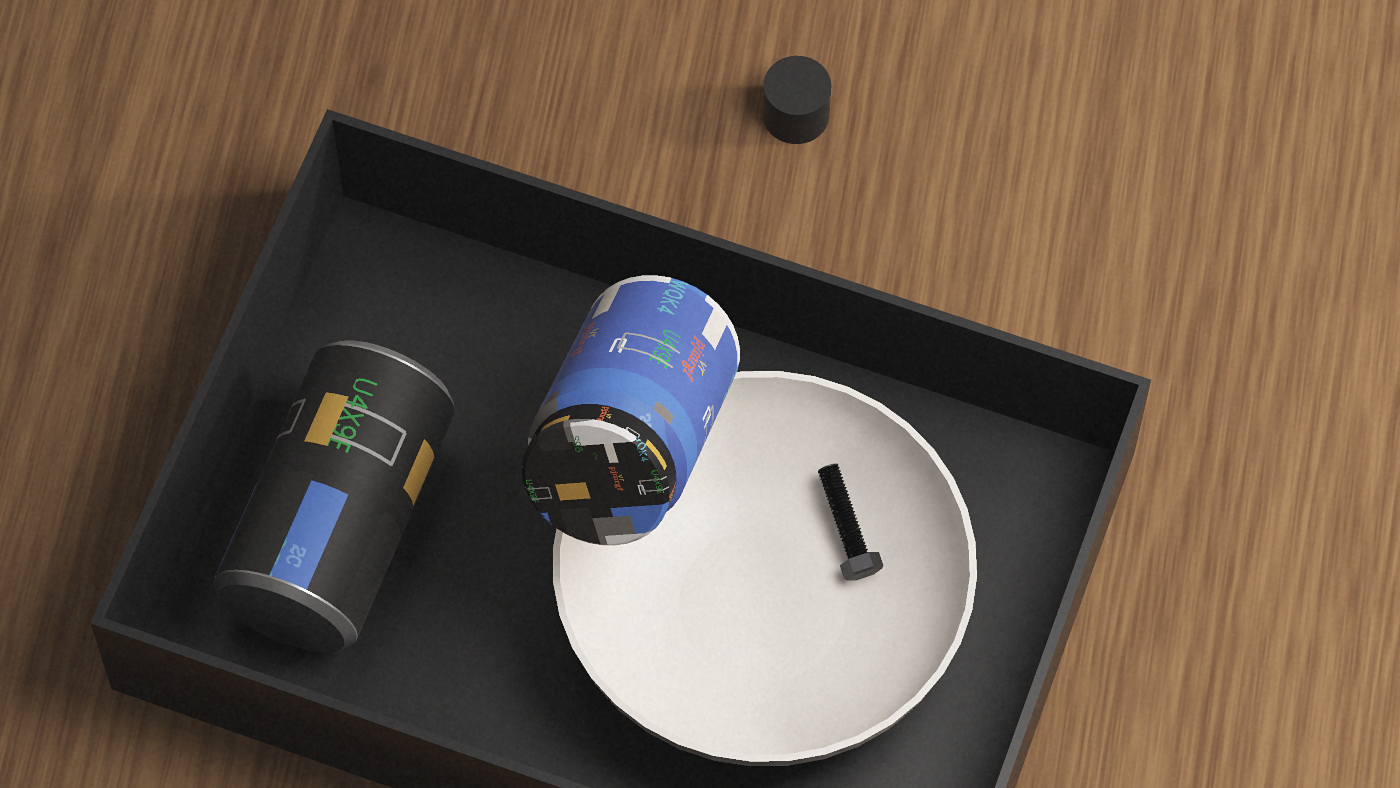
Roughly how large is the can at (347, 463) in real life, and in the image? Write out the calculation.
Actual size ≈ 13.4 cm
Edge pixels: (272, 638), (396, 352)
Size in the image = sqrt((396 - 272)^2 + (638 - 352)^2) = 312 px
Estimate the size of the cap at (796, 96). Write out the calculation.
Actual size ≈ 4.0 cm
Edge pixels: (795, 143), (798, 56)
Size in the image = sqrt((798 - 795)^2 + (143 - 56)^2) = 87 px
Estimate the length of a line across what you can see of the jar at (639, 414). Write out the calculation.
Actual size ≈ 6.7 cm
Edge pixels: (556, 376), (703, 444)
Size in the image = sqrt((703 - 556)^2 + (444 - 376)^2) = 162 px
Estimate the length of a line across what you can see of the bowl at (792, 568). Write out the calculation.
Actual size ≈ 17.9 cm
Edge pixels: (625, 714), (931, 448)
Size in the image = sqrt((931 - 625)^2 + (714 - 448)^2) = 405 px
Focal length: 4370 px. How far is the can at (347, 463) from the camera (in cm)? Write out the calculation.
Distance from the camera = focal length * actual size / size in the image = 4370 * 13.4 / 312 = 187.7 cm
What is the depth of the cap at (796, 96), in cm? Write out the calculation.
Distance from the camera = focal length * actual size / size in the image = 4370 * 4.0 / 87 = 200.9 cm
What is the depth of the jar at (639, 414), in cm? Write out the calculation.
Distance from the camera = focal length * actual size / size in the image = 4370 * 6.7 / 162 = 180.7 cm
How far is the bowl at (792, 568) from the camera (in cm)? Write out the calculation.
Distance from the camera = focal length * actual size / size in the image = 4370 * 17.9 / 405 = 193.1 cm
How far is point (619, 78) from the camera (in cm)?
201.3
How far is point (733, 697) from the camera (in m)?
1.874
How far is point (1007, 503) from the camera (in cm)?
191.9
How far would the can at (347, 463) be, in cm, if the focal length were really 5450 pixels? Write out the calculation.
Distance from the camera = focal length * actual size / size in the image = 5450 * 13.4 / 312 = 234.1 cm
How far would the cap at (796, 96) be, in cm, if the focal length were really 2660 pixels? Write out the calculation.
Distance from the camera = focal length * actual size / size in the image = 2660 * 4.0 / 87 = 122.3 cm
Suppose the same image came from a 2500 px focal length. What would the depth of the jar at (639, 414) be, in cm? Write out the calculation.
Distance from the camera = focal length * actual size / size in the image = 2500 * 6.7 / 162 = 103.4 cm
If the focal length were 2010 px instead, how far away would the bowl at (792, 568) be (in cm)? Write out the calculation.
Distance from the camera = focal length * actual size / size in the image = 2010 * 17.9 / 405 = 88.8 cm
